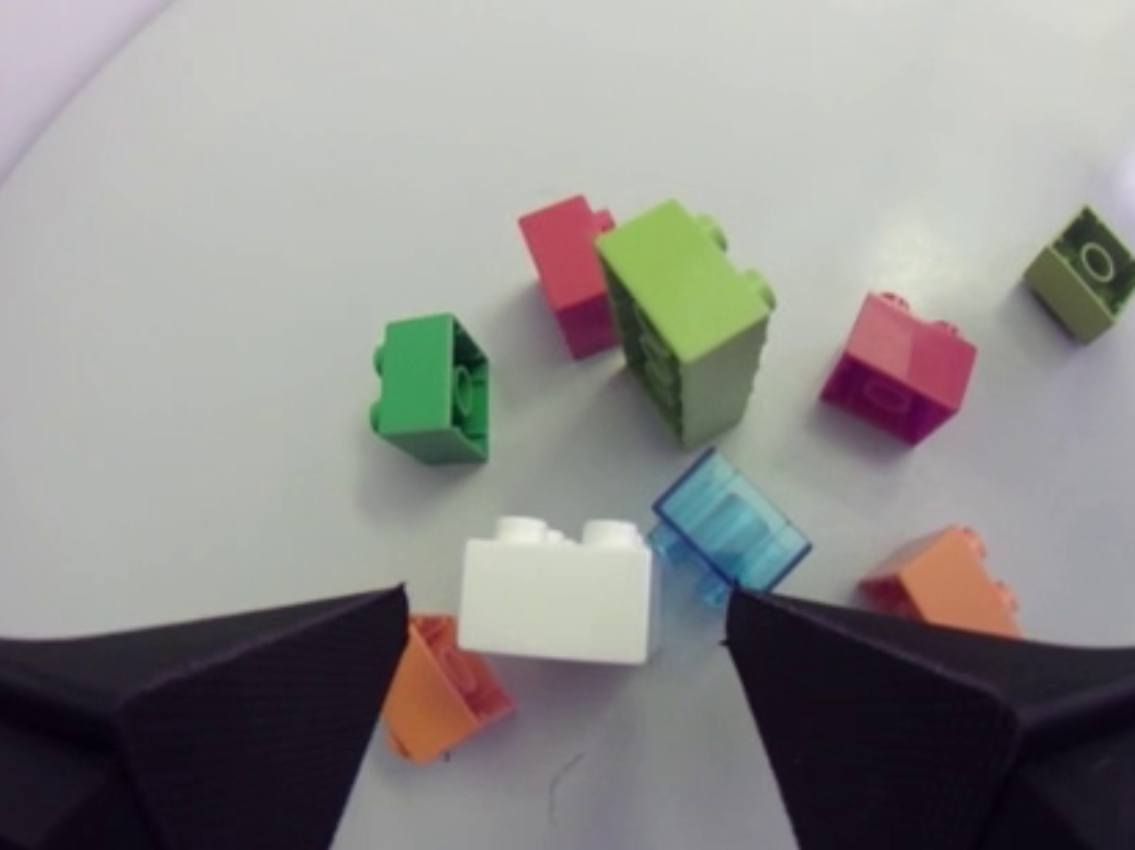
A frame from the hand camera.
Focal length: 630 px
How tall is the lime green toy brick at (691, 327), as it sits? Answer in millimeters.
63
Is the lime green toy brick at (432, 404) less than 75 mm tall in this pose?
Yep
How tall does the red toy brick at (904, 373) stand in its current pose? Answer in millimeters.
31
